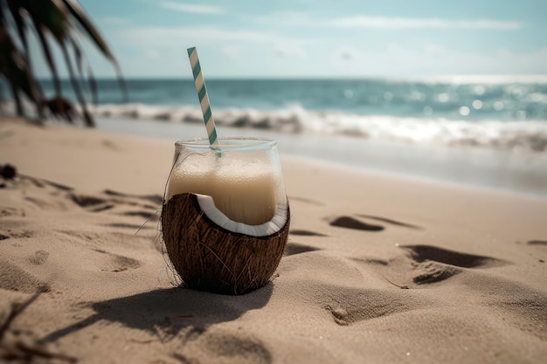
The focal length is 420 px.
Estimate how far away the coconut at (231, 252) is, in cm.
34.7
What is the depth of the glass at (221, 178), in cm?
34.9
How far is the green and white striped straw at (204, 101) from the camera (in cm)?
36.3
